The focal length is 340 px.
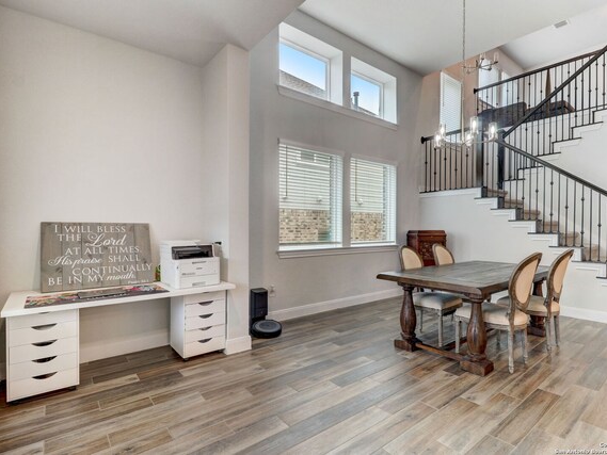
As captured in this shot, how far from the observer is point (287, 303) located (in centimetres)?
448

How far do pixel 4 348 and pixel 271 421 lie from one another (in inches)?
88.7

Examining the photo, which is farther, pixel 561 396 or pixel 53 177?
pixel 53 177

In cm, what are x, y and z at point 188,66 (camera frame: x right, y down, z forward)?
(-123, -172, 367)

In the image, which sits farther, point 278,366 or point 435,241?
point 435,241

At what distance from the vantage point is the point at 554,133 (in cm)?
642

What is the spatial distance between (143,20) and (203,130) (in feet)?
3.65

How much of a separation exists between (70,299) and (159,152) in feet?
5.27

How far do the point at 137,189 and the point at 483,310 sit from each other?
3.46 m

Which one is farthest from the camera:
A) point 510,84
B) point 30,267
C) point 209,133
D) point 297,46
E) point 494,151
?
point 510,84

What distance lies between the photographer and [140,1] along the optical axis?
2.64 metres

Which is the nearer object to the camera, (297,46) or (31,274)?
(31,274)

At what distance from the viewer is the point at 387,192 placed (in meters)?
5.84

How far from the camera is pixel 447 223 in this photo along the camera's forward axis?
614 centimetres

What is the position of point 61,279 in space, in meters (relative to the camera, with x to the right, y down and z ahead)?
(-2.06, 0.44, 2.92)

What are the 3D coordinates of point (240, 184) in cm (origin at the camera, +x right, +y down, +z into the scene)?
(-62, -42, 336)

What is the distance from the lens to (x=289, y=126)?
14.7 feet

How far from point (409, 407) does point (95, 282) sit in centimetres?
278

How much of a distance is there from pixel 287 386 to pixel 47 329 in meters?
1.78

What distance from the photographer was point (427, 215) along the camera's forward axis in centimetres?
638

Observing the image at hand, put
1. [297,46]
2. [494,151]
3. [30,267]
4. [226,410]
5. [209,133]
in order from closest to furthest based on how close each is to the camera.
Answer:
[226,410] < [30,267] < [209,133] < [297,46] < [494,151]

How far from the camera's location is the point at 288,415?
7.36ft

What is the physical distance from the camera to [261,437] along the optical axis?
2.01m
